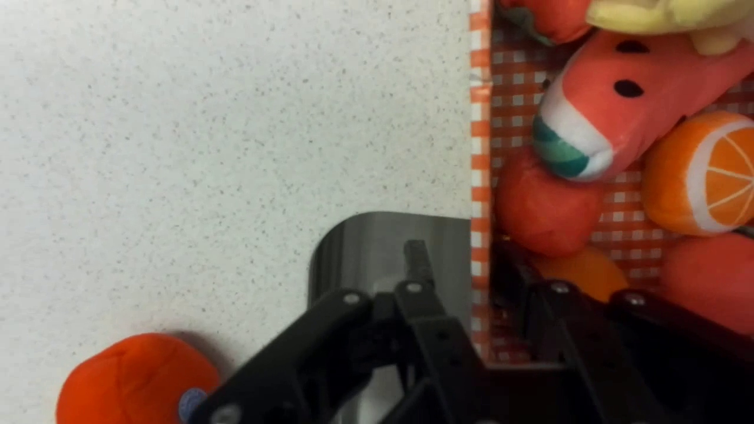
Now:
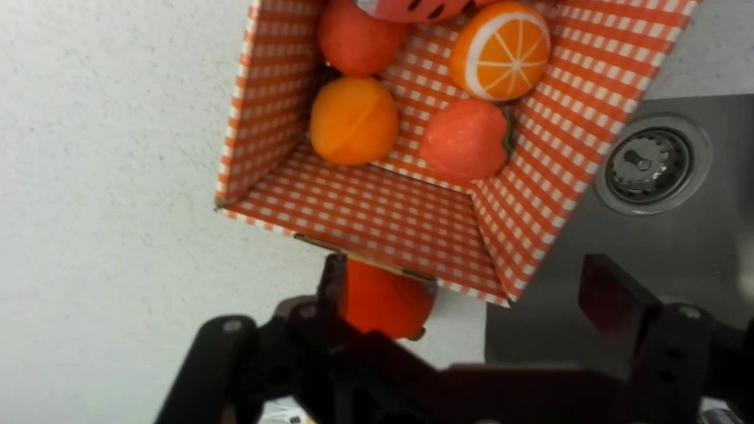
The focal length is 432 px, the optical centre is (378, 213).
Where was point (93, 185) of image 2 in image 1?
out of view
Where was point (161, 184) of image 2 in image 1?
out of view
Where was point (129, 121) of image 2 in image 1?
out of view
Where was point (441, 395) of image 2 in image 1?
on the gripper
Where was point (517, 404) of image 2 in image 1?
on the gripper
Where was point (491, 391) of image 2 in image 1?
on the gripper
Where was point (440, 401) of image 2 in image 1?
on the gripper
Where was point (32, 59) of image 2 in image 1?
out of view
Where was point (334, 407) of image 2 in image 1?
on the gripper
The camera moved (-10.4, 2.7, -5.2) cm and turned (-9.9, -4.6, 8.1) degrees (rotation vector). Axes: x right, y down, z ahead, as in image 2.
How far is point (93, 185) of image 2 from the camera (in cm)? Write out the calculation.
Match in image 1: out of view, so can't triangulate
Depth ≈ 35.5 cm
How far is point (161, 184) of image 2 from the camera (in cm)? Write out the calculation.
Match in image 1: out of view, so can't triangulate
Depth ≈ 35.1 cm
